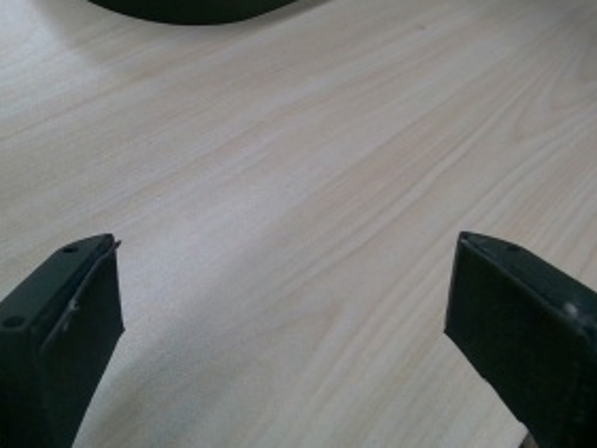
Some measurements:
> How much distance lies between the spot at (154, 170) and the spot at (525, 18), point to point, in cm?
26.1 centimetres
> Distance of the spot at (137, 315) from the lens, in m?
0.135 metres
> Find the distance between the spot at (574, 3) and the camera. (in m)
0.334 metres
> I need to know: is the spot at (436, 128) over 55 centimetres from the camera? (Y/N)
N
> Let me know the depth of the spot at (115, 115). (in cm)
17.1 centimetres
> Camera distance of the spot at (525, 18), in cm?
30.5 centimetres
